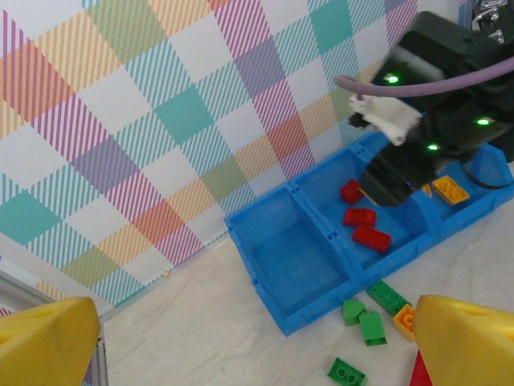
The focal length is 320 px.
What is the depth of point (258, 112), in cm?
66.8
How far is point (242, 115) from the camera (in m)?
0.654
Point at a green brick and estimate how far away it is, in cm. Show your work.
Pixel: (381, 293)
Edge pixels: (381, 305), (394, 290)
Apparent size = √((394 − 381)² + (305 − 290)²) = 20 px
Real size ≈ 3.3 cm
Distance from the camera = focal length × real size / apparent size = 320 × 3.3 / 20 = 52.8 cm
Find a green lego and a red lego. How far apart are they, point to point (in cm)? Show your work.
Green lego: pixel (373, 333), depth ≈ 47.5 cm
Red lego: pixel (366, 236), depth ≈ 59.0 cm
Gap across the image ≈ 13.4 cm
Depth gap = 59.0 − 47.5 = 11.5 cm
Distance = √(gap across the image² + depth gap²) = √(13.4² + 11.5²) = 17.7 cm
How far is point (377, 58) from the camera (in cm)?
72.7
